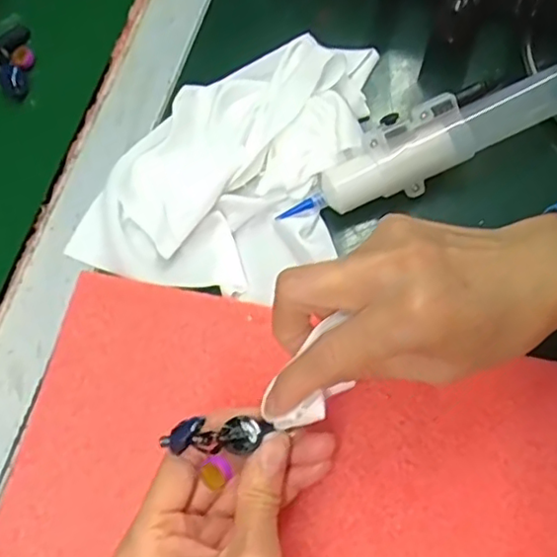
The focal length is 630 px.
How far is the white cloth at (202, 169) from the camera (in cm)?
34.6
